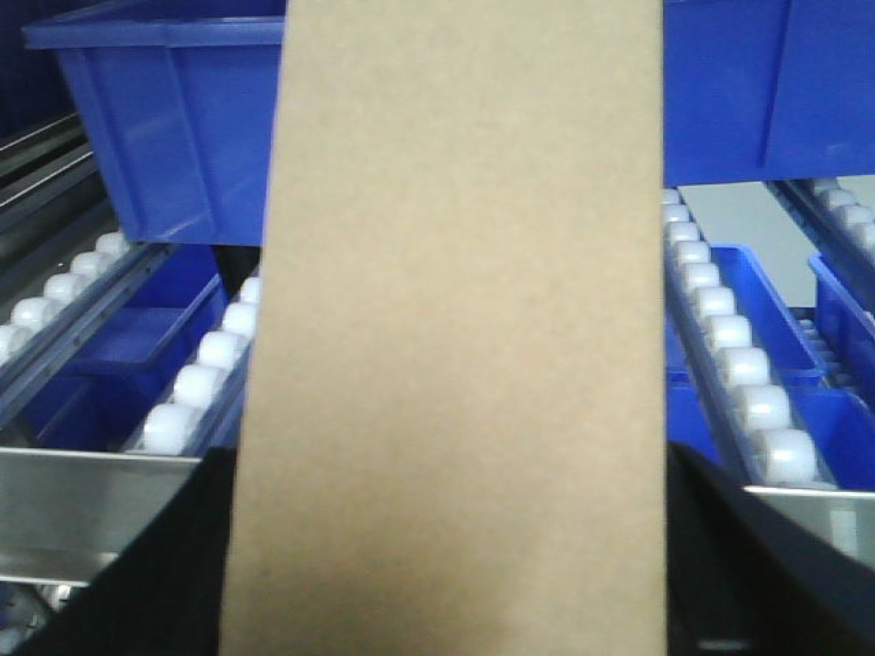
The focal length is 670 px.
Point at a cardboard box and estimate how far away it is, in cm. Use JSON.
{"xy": [466, 328], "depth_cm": 8.4}
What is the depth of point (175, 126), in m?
0.499
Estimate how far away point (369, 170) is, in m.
0.088
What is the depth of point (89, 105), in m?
0.494
